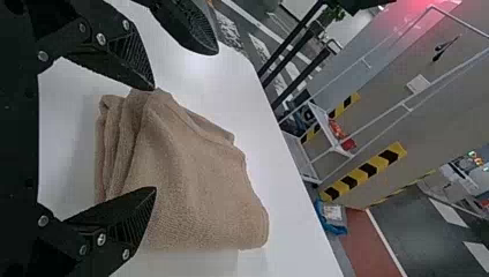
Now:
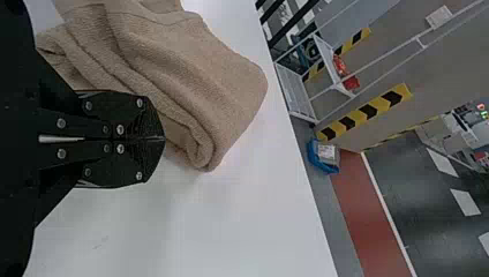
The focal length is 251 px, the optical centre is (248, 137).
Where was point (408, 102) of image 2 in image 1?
[405, 158]
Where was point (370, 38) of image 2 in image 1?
[360, 103]
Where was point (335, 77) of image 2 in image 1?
[333, 140]
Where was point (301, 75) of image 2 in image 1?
[299, 137]
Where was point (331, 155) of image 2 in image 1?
[338, 216]
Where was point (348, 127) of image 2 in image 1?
[351, 186]
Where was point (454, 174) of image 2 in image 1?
[464, 225]
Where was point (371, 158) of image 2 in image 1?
[377, 215]
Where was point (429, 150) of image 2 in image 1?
[432, 201]
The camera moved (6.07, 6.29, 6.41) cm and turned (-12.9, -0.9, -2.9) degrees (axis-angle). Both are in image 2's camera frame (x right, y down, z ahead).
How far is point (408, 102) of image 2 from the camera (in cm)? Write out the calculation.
In image 1: (405, 158)
Lens distortion: small
Corrected for the turn = (405, 158) rotated by (12.9, 0.9, 2.9) degrees = (411, 109)
Disparity in y = 109 - 102 = 7 px, too small to triangulate
Depth: about 191.5 cm
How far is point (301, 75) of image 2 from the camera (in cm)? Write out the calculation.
In image 1: (299, 137)
Lens distortion: small
Corrected for the turn = (299, 137) rotated by (12.9, 0.9, 2.9) degrees = (306, 82)
Disparity in y = 82 - 75 = 7 px, too small to triangulate
Depth: about 253.1 cm
